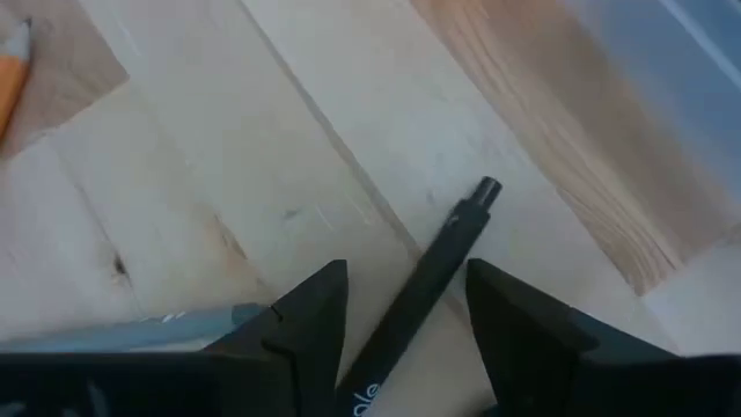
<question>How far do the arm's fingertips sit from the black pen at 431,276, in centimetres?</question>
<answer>about 0.8 centimetres</answer>
